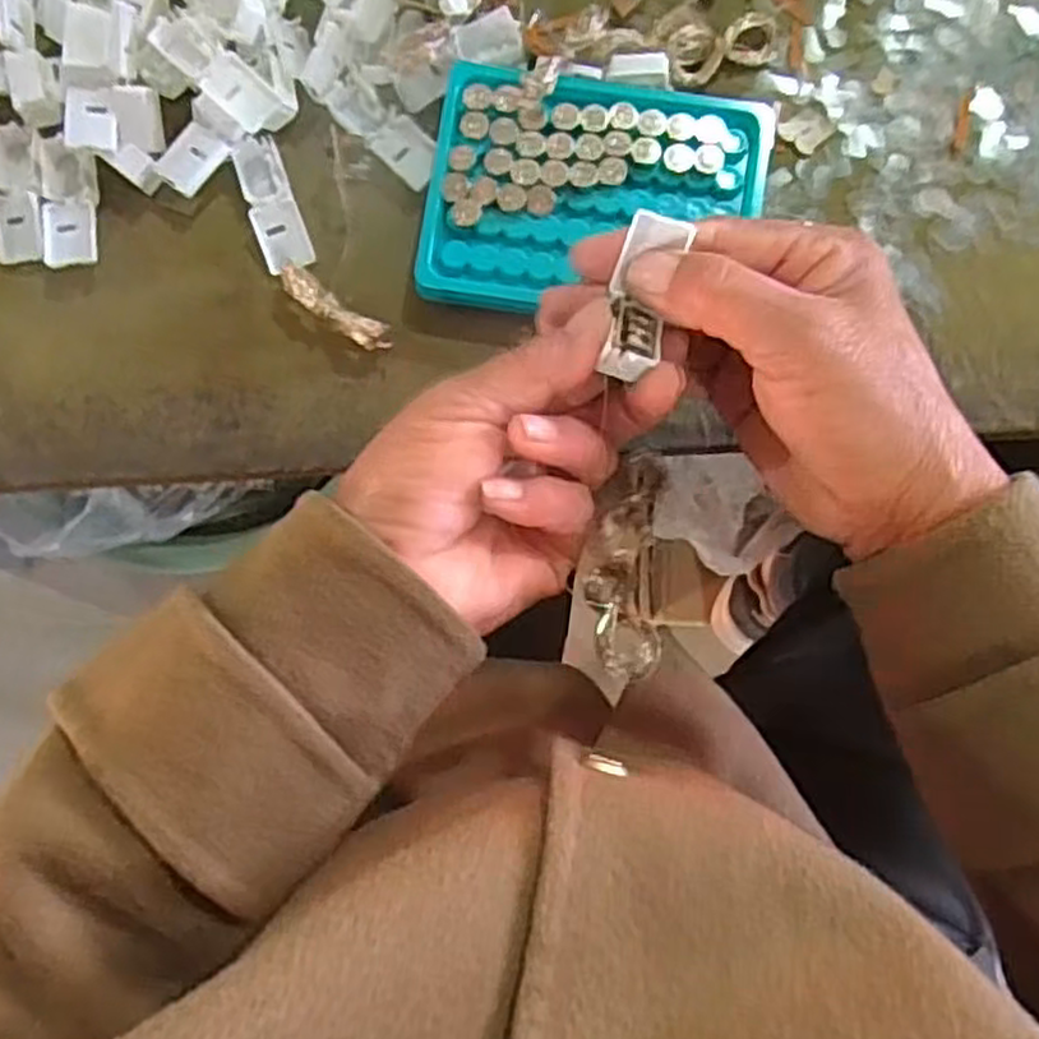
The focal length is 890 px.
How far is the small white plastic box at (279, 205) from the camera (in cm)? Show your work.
Endpoints: (249, 138), (296, 266)
Physical span ≈ 5.5 cm
Span in pixels = √((296 - 249)² + (266 - 138)²) = 136 px
Distance = focal length · physical span / span in pixels = 890 · 5.5 / 136 = 36.0 cm
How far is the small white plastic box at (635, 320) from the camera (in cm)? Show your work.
Endpoints: (664, 216), (617, 382)
Physical span ≈ 5.3 cm
Span in pixels = √((664 - 617)² + (382 - 216)²) = 173 px
Distance = focal length · physical span / span in pixels = 890 · 5.3 / 173 = 27.3 cm
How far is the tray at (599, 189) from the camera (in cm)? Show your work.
Endpoints: (427, 187), (765, 187)
Physical span ≈ 13.5 cm
Span in pixels = 765 - 427 = 338 px
Distance = focal length · physical span / span in pixels = 890 · 13.5 / 338 = 35.5 cm
